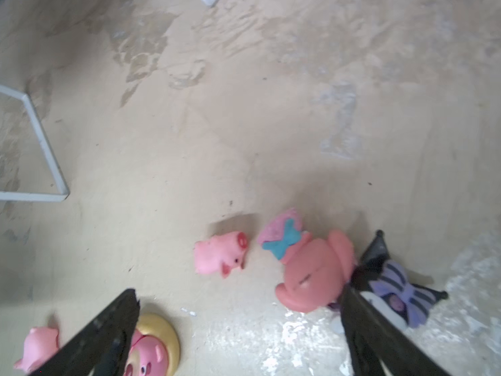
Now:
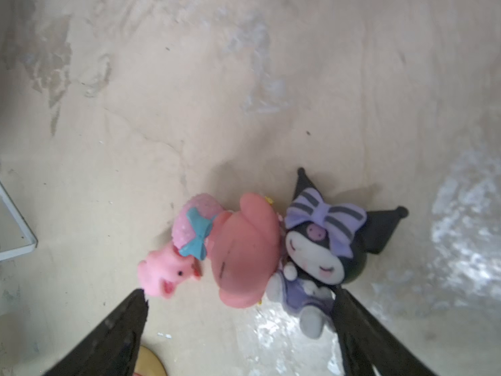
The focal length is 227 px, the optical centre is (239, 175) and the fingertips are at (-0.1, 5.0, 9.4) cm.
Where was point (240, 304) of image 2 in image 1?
[297, 307]
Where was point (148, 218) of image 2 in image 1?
[203, 207]
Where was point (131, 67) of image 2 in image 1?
[225, 79]
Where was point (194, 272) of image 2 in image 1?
[241, 264]
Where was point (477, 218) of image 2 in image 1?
[481, 281]
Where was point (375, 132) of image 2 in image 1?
[422, 199]
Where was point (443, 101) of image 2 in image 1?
[475, 195]
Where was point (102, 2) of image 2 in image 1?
[212, 18]
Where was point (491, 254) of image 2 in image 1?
[485, 309]
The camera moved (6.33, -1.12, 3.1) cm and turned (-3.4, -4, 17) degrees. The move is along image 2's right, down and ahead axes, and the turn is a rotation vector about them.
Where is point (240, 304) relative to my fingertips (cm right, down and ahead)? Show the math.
Same point in image 1: (297, 307)
Lens distortion: small
With the camera's turn undone = (297, 307) rotated by (3.4, 4, -17) degrees = (346, 268)
Parallax in x = 346 − 240 = 106 px
Pixels from centre = 346 − 239 = 107 px
Depth = (focal length × move right − pixels from centre × move ahead) / parallax = (227 × 6.33 − 107 × 3.1) / 106 = (1436.91 − 331.7) / 106 = 1105.21 / 106 = 10.4 cm
Right of the camera ≈ 0.0 cm
Down from the camera ≈ 5.5 cm
Offset = (right, down, depth) − fingertips = (0.0, 5.5, 10.4) − (-0.1, 5.0, 9.4) = (0.1, 0.5, 1.0) cm
Is that point where the fingertips would close? maybe
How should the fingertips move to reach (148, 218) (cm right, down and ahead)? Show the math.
Same point in image 1: (203, 207)
Lens distortion: small
With the camera's turn undone = (203, 207) rotated by (3.4, 4, -17) degrees = (228, 200)
Parallax in x = 228 − 148 = 80 px
Pixels from centre = 228 − 239 = -11 px
Depth = (focal length × move right − pixels from centre × move ahead) / parallax = (227 × 6.33 − (-11) × 3.1) / 80 = (1436.91 − (-34.1)) / 80 = 1471.01 / 80 = 18.4 cm
Right of the camera ≈ -7.4 cm
Down from the camera ≈ 3.3 cm
Offset = (right, down, depth) − fingertips = (-7.4, 3.3, 18.4) − (-0.1, 5.0, 9.4) = (-7.3, -1.7, 9.0) cm
Is that point where the fingertips would close? no
